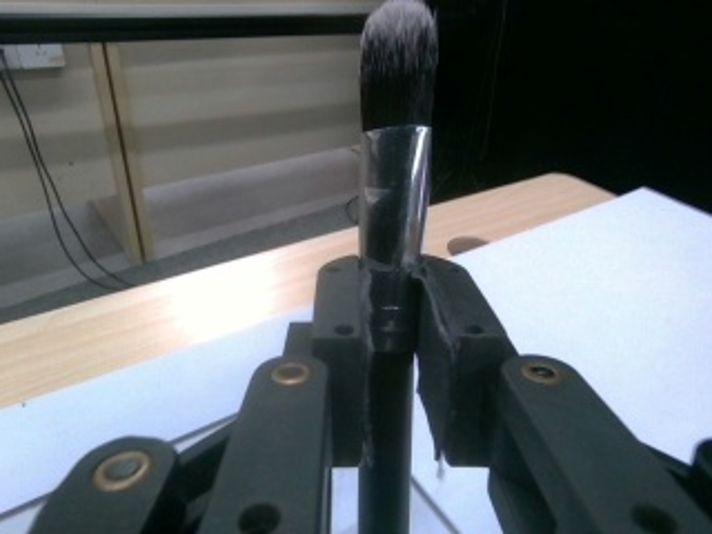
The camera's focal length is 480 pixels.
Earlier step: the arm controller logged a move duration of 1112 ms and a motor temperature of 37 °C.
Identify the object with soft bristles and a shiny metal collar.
It is a brush with a dark handle.
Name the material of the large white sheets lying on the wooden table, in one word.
Paper
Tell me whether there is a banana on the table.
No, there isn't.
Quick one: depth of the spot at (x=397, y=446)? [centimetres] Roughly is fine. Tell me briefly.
The spot at (x=397, y=446) sits 9 centimeters from the camera.
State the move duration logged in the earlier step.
1112 ms
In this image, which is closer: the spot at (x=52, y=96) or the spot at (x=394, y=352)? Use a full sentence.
Between the spot at (x=52, y=96) and the spot at (x=394, y=352), the one closer to the camera is the spot at (x=394, y=352).
